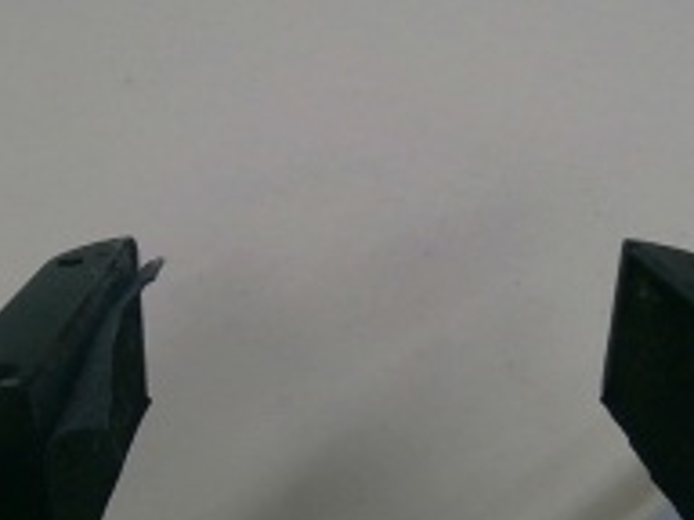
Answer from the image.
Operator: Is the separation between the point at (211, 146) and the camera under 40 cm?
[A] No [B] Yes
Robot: B
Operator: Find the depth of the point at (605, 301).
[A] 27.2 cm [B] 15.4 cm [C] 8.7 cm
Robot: B
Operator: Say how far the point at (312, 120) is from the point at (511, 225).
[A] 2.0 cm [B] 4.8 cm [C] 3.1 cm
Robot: B
